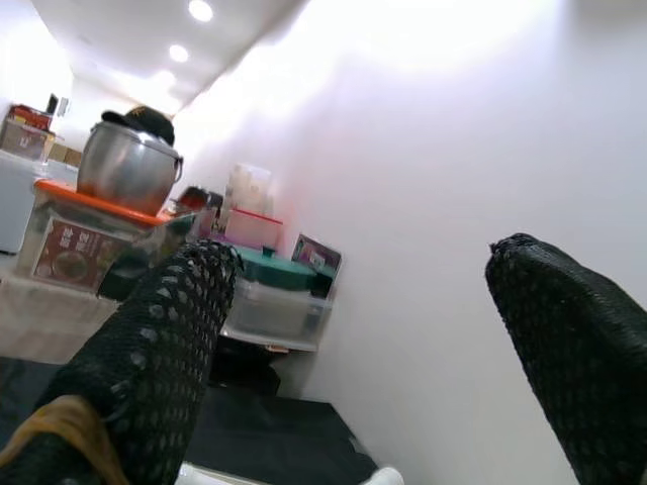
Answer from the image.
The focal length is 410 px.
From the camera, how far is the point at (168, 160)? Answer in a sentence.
Measured from the camera, the point at (168, 160) is 1207 mm away.
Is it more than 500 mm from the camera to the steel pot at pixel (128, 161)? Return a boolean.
true
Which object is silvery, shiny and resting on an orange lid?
A metal pot
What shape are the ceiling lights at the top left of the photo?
The ceiling lights look round.
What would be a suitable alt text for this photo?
Two dark, textured gripper fingers frame a plain white wall, with storage containers and kitchenware stacked to the left.
